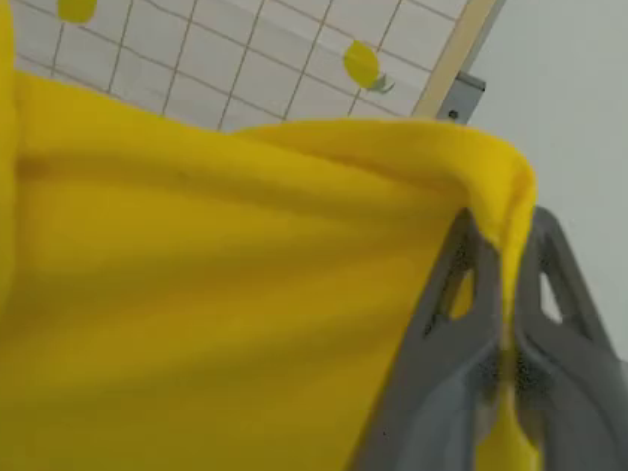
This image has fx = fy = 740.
The spot at pixel [436, 58] appears at a camera distance of 24 inches.
The spot at pixel [322, 64] appears at a camera distance of 25 inches.
The spot at pixel [369, 100] appears at a camera distance of 25 inches.
